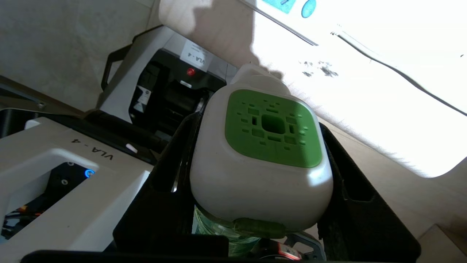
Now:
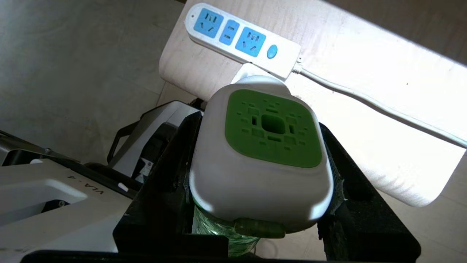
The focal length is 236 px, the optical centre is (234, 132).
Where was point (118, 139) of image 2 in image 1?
[110, 64]
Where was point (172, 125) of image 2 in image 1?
[169, 52]
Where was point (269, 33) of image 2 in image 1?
out of view
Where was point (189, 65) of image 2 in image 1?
[199, 13]
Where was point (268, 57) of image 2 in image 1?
[303, 15]
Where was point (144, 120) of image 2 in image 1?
[137, 44]
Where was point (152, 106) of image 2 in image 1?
[143, 23]
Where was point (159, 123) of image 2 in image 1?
[155, 49]
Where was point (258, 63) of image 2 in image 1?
[288, 23]
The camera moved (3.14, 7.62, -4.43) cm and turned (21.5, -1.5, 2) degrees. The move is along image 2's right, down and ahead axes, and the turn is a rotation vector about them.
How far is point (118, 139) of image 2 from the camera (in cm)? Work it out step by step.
Match in image 1: (110, 64)
Lens distortion: small
With the camera's turn undone = (110, 64) rotated by (-21.5, 1.5, -2) degrees = (121, 159)
Disparity in y = 159 − 139 = 20 px
Pixels from centre = 159 − 132 = 27 px
Depth = (focal length × move down − pixels from centre × move ahead) ÷ disparity = (236 × 7.62 − 27 × (-4.43)) ÷ 20 = (1798.32 − (-119.61)) ÷ 20 = 1917.93 ÷ 20 = 95.9 cm
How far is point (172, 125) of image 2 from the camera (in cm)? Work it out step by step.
Match in image 1: (169, 52)
Lens distortion: small
With the camera's turn undone = (169, 52) rotated by (-21.5, 1.5, -2) degrees = (178, 146)
Disparity in y = 146 − 125 = 21 px
Pixels from centre = 146 − 132 = 14 px
Depth = (focal length × move down − pixels from centre × move ahead) ÷ disparity = (236 × 7.62 − 14 × (-4.43)) ÷ 21 = (1798.32 − (-62.02)) ÷ 21 = 1860.34 ÷ 21 = 88.6 cm
